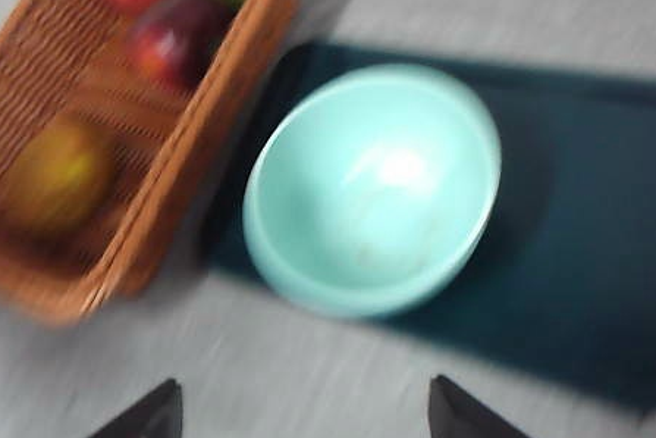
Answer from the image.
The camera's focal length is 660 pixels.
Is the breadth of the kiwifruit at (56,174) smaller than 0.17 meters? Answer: Yes
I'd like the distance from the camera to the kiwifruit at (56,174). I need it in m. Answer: 0.401
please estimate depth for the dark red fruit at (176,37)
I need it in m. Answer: 0.394
